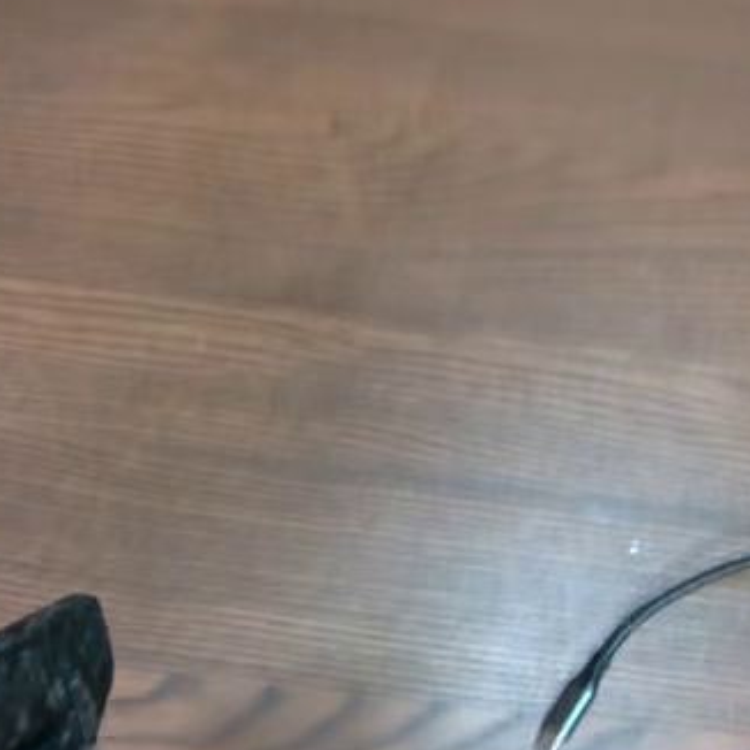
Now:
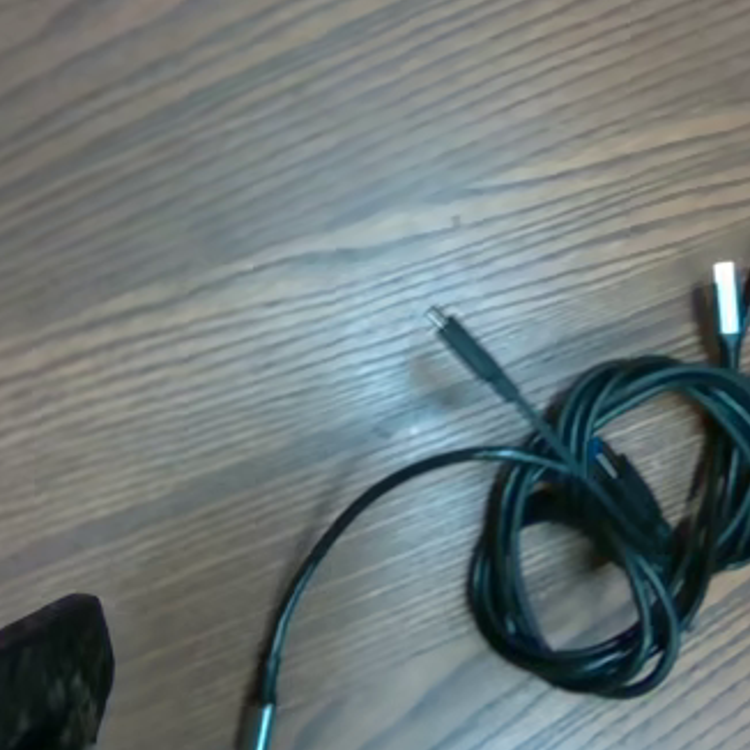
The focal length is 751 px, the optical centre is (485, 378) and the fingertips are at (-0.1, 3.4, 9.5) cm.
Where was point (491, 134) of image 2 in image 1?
out of view
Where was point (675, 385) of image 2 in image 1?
out of view
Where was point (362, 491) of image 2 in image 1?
[733, 558]
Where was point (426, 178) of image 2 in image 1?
out of view
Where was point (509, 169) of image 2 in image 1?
out of view
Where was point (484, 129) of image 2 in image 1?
out of view
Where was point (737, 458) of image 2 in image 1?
out of view
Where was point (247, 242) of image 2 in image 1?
[699, 353]
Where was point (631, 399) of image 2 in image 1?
out of view
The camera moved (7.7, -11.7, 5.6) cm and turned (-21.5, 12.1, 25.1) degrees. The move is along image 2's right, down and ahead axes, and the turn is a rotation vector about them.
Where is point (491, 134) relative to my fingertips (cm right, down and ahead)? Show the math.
Same point in image 1: out of view, so can't triangulate
Estimated depth ≈ 30.6 cm
Right of the camera = (x - centre x) · depth / focal length = (491 - 485) · 30.6 / 751 = 0.2 cm
Down from the camera = (y - centre y) · depth / focal length = (134 - 378) · 30.6 / 751 = -9.9 cm
Offset = (right, down, depth) - fingertips = (0.2, -9.9, 30.6) - (-0.1, 3.4, 9.5) = (0.3, -13.3, 21.1) cm
If I closed now, would that point be between the fingertips? no
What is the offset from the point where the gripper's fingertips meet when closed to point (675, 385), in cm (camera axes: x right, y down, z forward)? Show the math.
Same point in image 1: out of view, so can't triangulate
Estimated depth ≈ 28.0 cm
Right of the camera = (x - centre x) · depth / focal length = (675 - 485) · 28.0 / 751 = 7.1 cm
Down from the camera = (y - centre y) · depth / focal length = (385 - 378) · 28.0 / 751 = 0.3 cm
Offset = (right, down, depth) - fingertips = (7.1, 0.3, 28.0) - (-0.1, 3.4, 9.5) = (7.2, -3.1, 18.5) cm
If I closed now, would that point be between the fingertips? no
